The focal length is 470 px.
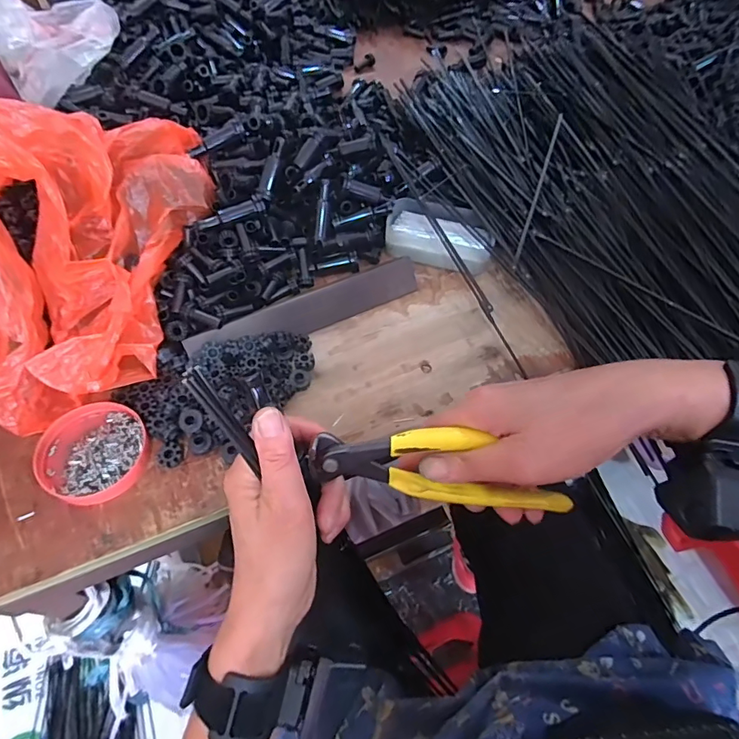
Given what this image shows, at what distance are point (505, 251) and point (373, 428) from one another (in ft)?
0.79

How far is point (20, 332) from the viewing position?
0.35 meters

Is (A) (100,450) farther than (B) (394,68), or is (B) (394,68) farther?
(B) (394,68)

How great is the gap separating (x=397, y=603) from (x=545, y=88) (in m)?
0.98

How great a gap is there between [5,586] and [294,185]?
42.7cm

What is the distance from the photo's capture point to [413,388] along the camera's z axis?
1.445ft

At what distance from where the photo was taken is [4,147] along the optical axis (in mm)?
341

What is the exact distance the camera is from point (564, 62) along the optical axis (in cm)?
59.4

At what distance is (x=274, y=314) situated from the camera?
0.44 metres

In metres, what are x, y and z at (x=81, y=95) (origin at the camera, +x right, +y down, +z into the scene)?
(-0.341, -0.324, 0.553)

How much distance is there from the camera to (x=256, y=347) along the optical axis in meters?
0.43

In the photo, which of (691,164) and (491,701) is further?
(691,164)

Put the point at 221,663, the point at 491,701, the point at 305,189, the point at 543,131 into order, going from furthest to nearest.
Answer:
the point at 543,131 → the point at 305,189 → the point at 491,701 → the point at 221,663

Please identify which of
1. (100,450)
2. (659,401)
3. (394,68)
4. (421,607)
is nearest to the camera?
(659,401)

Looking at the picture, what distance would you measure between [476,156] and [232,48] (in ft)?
1.29

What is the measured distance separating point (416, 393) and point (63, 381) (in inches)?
11.51

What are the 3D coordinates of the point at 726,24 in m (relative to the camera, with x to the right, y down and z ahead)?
(0.622, -0.602, 0.815)

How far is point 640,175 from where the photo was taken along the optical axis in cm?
51.5

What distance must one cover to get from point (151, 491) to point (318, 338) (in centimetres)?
20.1

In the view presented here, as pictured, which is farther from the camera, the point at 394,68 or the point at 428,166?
the point at 394,68

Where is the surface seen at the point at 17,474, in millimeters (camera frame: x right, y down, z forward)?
(-280, 83, 372)

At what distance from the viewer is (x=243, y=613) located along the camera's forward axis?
26.3 centimetres

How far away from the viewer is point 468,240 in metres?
0.51
